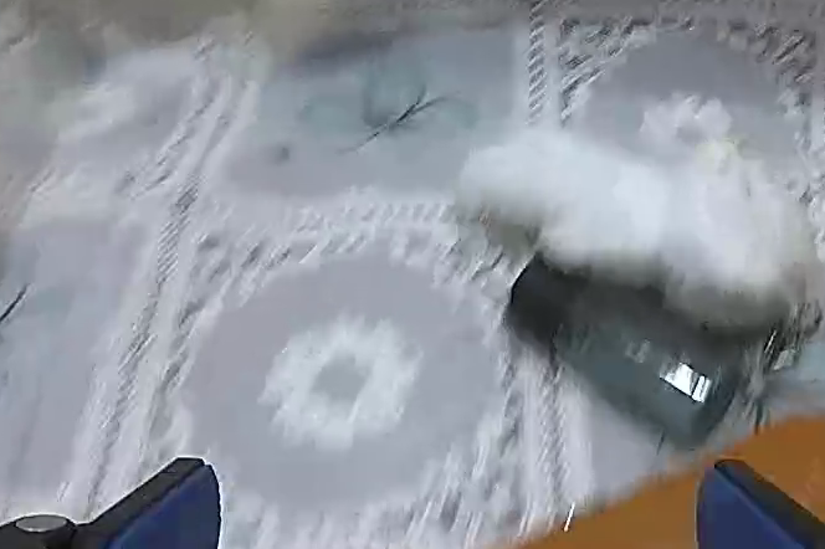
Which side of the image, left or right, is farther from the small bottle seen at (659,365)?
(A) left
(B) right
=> A
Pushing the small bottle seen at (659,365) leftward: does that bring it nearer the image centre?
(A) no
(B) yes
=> B
